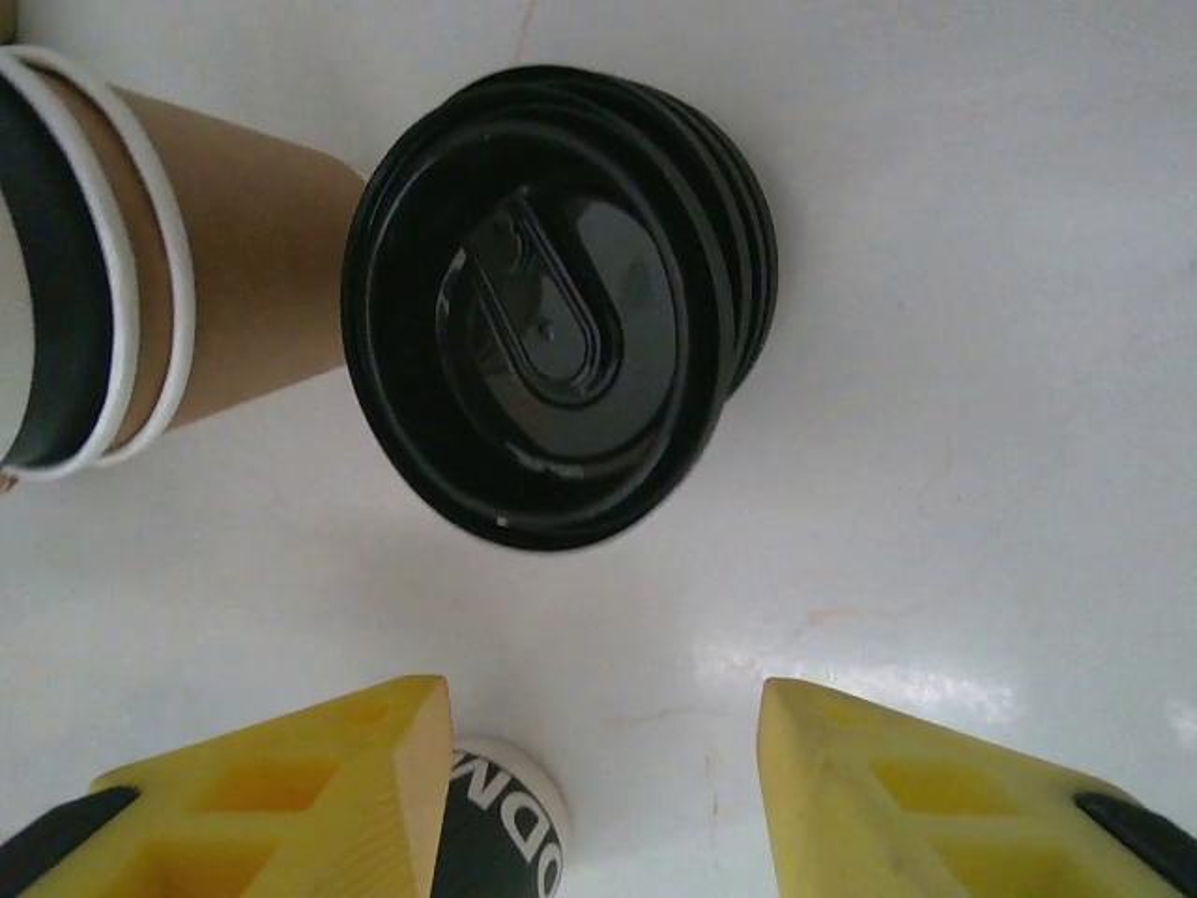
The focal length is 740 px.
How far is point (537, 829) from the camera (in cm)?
23.7
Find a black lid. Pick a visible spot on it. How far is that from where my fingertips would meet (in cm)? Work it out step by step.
Where the fingertips would meet: at (605, 712), depth ≈ 9.4 cm
Black lid: at (554, 307), depth ≈ 15.6 cm
Forward = object depth - fingertip depth = 15.6 - 9.4 = 6.2 cm
Right of the fingertips ≈ -1.0 cm
Down from the fingertips ≈ -6.4 cm
Distance = √(forward² + right² + down²) = √(6.2² + (-1.0)² + (-6.4)²) = 9.0 cm
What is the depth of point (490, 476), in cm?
16.4
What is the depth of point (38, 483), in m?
0.34
